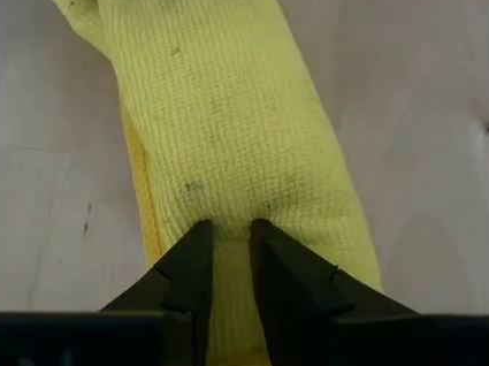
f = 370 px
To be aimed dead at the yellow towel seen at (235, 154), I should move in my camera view up.
